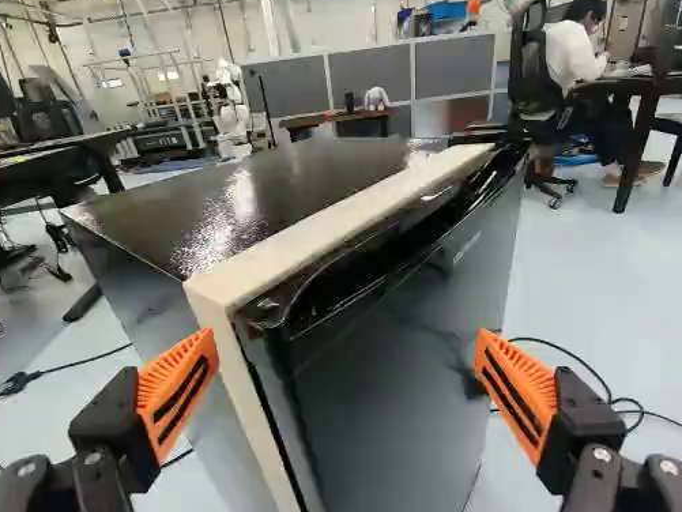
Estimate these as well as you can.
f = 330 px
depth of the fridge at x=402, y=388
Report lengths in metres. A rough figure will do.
0.28 metres
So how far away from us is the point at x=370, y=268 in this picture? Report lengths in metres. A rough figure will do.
0.21 metres
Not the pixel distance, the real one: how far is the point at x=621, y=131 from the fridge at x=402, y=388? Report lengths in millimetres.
2658 millimetres
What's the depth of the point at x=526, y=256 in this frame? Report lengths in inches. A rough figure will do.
68 inches
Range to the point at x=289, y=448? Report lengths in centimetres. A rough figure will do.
21 centimetres
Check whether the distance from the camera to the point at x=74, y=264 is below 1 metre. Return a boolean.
false
